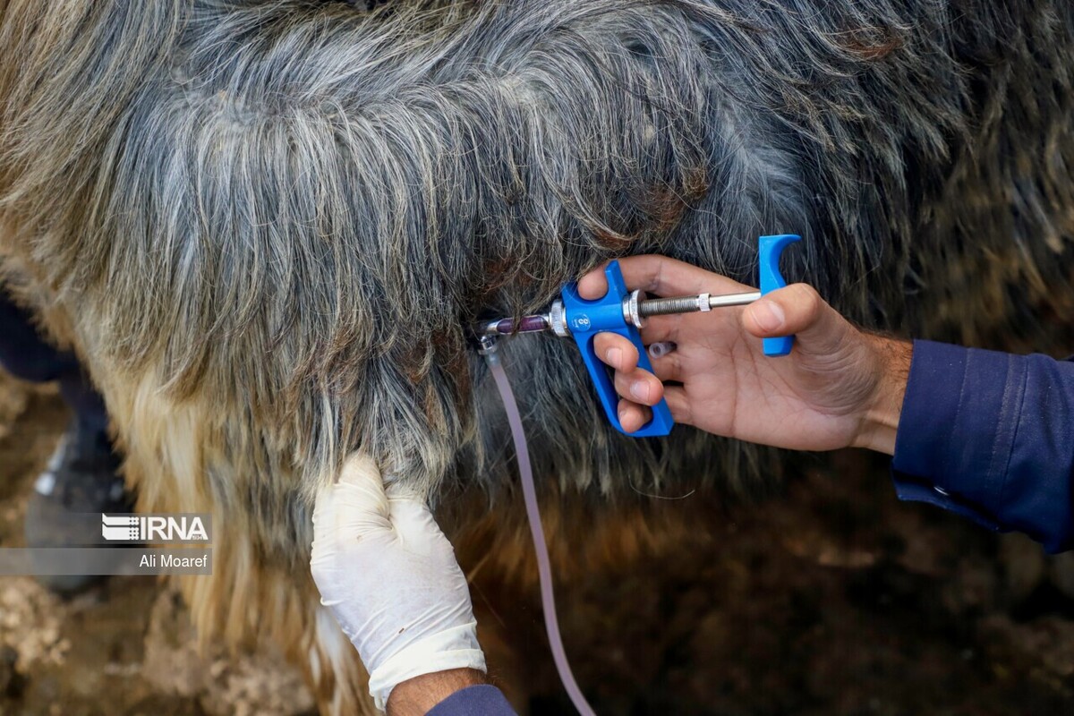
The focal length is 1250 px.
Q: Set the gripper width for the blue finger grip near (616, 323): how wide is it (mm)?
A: About 33 millimetres.
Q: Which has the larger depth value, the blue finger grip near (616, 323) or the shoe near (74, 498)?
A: The shoe.
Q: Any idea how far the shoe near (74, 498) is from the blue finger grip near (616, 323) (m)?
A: About 0.548 metres.
